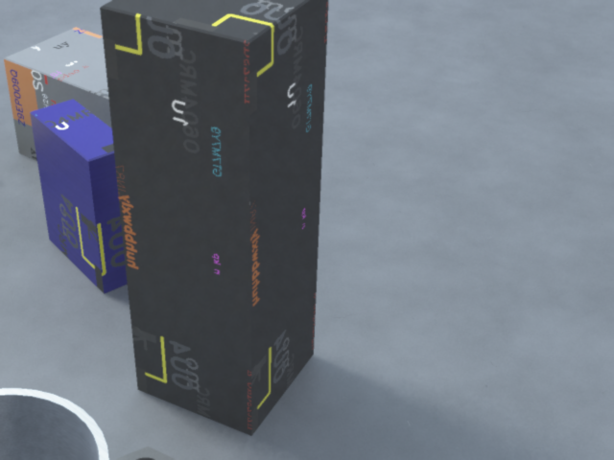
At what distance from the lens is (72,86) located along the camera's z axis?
0.597m

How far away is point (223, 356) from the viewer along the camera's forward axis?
0.437m

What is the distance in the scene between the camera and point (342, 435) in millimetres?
460

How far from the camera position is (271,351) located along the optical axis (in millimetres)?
448

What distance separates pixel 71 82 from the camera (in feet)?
1.961

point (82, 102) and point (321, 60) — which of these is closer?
point (321, 60)

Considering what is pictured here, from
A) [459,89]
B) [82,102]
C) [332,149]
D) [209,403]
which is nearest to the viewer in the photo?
[209,403]

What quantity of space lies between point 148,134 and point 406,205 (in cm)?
27.1

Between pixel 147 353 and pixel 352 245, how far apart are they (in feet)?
0.560

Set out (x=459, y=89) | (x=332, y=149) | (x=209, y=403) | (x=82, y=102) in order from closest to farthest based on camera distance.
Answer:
(x=209, y=403) < (x=82, y=102) < (x=332, y=149) < (x=459, y=89)

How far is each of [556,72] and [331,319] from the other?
375mm

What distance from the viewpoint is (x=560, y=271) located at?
0.572m

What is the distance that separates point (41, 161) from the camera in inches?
21.49

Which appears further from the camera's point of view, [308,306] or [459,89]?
[459,89]

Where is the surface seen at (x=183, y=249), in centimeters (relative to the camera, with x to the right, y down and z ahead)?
(-5.3, 0.8, 41.3)

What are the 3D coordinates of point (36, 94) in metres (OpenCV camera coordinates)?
(-0.174, -0.087, 0.622)

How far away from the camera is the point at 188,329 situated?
439 millimetres

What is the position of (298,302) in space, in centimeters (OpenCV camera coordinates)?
(-0.4, 3.5, 46.3)

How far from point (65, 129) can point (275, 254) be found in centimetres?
16.4

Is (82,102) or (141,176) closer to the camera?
(141,176)

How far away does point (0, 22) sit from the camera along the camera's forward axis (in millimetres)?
849

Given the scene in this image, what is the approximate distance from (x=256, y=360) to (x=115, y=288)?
14.1 centimetres

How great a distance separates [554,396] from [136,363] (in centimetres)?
20.8
